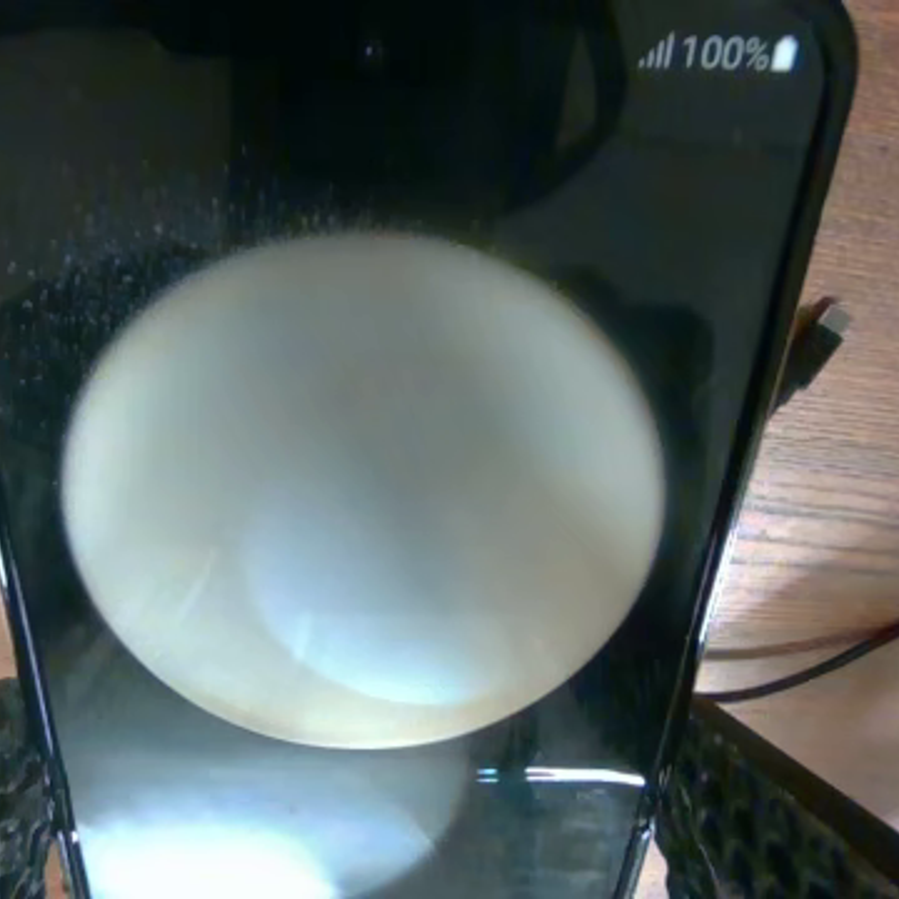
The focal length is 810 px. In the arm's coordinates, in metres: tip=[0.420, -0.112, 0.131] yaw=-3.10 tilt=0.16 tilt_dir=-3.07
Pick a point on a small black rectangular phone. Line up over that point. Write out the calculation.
Small black rectangular phone: at (595, 138)
Going straight down, the gripper lands at: (362, 737)
Error right in the picture ≈ 0.018 m
Error up in the picture ≈ 0.066 m
Picture right, in the arm's axes = (cos(yaw), sin(yaw)) = (cos(-3.10), sin(-3.10)) = (-0.999, -0.042)
Picture up, in the arm's axes = (-sin(yaw), cos(yaw)) = (0.042, -0.999)
Move = error right · picture right + error up · picture up = 0.018 · (-0.999, -0.042) + 0.066 · (0.042, -0.999) = (-0.015, -0.067) m
Target = tip + move = (0.420, -0.112) + (-0.015, -0.067) = (0.405, -0.179) m
Length of the move = √((-0.015)² + (-0.067)²) = 0.069 m
Already lined up (within 0.02 m)? 0.069 ≥ 0.02, so no
